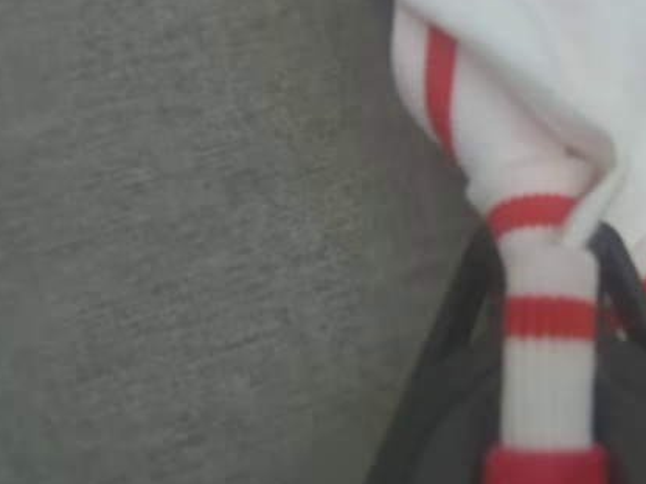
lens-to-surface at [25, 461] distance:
12.0cm
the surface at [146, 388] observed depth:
12.0cm
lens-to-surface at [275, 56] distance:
12.9cm
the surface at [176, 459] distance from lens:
11.8cm
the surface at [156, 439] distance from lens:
11.9cm
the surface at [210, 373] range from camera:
12.0cm
